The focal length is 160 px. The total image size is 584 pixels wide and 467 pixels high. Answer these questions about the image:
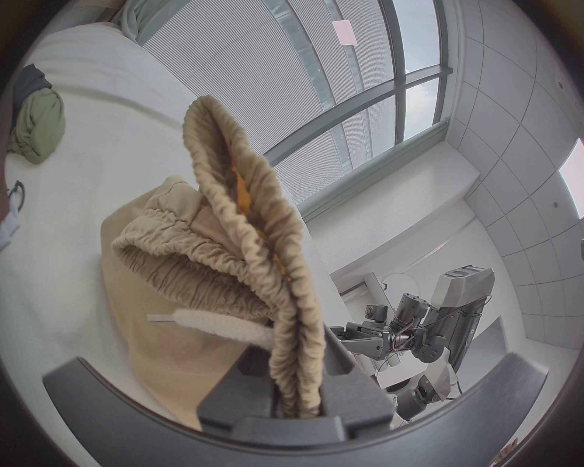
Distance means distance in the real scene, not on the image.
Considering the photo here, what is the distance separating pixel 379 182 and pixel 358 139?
0.746 m

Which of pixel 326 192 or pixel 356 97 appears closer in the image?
pixel 356 97

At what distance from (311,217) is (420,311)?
6.333ft

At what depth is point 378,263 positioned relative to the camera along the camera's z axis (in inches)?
90.87

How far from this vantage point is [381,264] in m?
2.288

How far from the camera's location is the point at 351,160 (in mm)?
1687

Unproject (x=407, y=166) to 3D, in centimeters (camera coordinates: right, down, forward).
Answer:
(162.3, -95.0, 181.9)

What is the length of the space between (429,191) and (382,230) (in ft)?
2.905

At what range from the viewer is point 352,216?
6.575 feet

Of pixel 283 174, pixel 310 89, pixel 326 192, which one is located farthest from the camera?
pixel 326 192

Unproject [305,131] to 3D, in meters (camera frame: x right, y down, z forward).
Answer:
(0.121, -0.906, 1.237)

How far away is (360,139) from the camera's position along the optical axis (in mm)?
1459

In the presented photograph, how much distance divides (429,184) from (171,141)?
8.540 ft

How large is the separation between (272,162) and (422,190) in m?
1.953

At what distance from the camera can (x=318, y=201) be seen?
73.43 inches

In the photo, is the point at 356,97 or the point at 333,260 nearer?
the point at 356,97

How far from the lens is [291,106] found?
104.9 centimetres

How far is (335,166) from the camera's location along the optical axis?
66.12 inches

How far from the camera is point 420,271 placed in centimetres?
203.3

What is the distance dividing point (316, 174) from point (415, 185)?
4.593 feet

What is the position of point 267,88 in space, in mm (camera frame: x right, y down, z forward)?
(-173, -1032, 867)

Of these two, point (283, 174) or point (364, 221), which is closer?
point (283, 174)

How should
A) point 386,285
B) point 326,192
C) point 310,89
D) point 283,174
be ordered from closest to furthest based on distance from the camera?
point 310,89 → point 283,174 → point 326,192 → point 386,285
